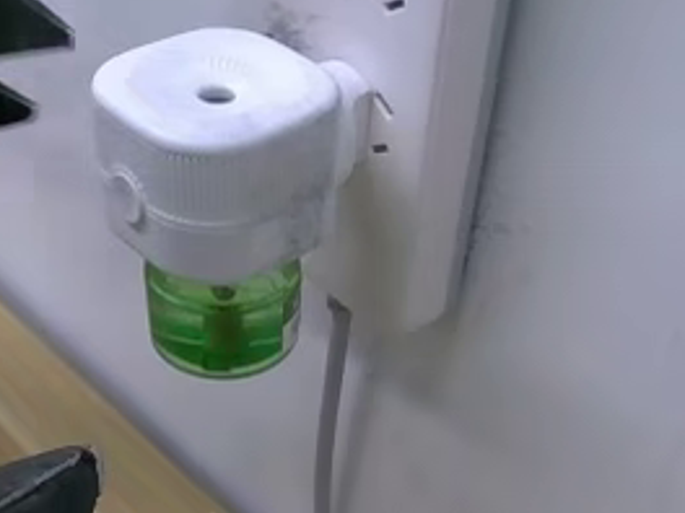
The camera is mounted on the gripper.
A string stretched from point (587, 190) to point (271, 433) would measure 0.23 m.
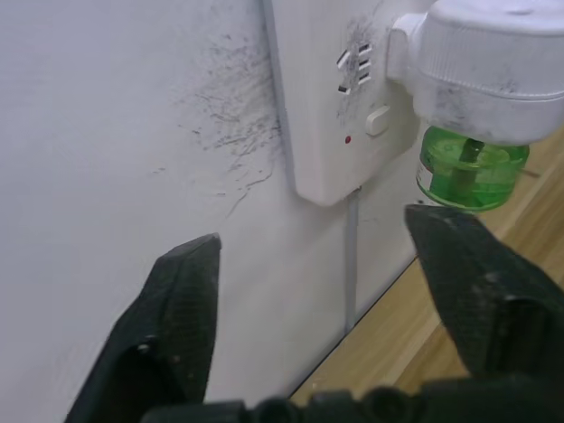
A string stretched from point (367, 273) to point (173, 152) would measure 0.24 m.
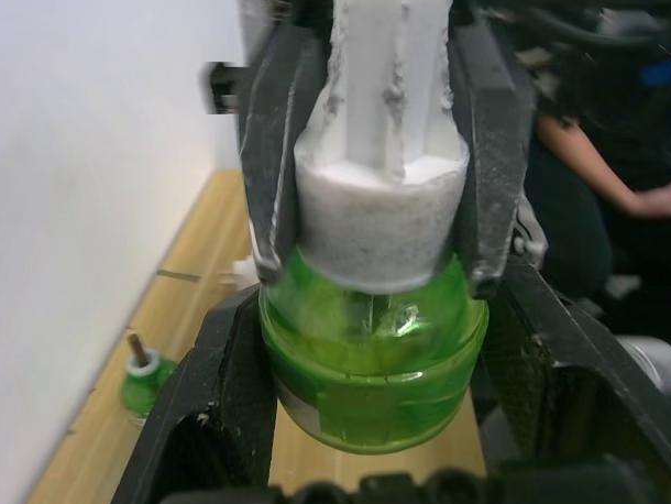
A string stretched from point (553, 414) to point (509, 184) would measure 0.03 m.
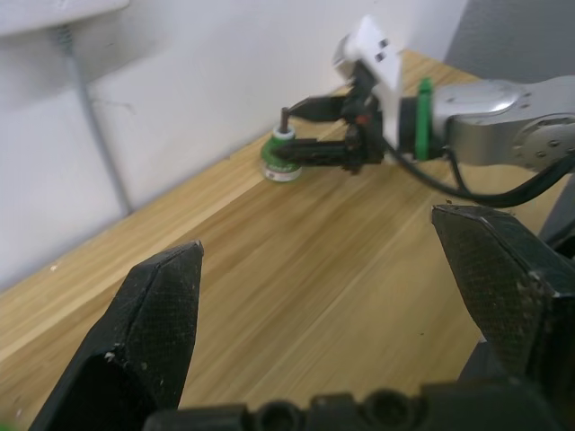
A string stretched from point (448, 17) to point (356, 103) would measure 0.53 m.
